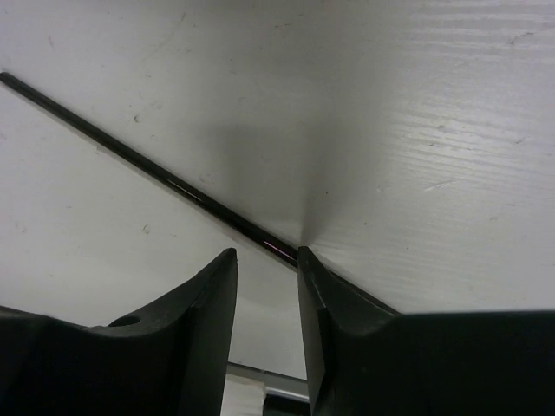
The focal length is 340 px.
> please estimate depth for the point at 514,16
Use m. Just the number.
0.086
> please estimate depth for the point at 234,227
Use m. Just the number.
0.154
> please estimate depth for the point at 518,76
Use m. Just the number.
0.093
